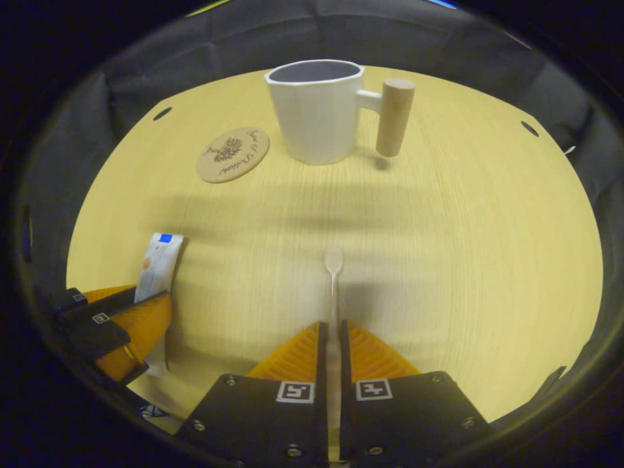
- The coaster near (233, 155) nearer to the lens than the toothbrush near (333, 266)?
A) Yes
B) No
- B
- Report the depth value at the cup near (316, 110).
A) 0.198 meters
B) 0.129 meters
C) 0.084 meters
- B
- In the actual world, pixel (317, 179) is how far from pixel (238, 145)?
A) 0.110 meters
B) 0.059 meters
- A
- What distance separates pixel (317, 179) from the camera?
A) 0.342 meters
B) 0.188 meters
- B
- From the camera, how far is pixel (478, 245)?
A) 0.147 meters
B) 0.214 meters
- A
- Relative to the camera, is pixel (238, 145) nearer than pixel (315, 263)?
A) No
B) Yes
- A
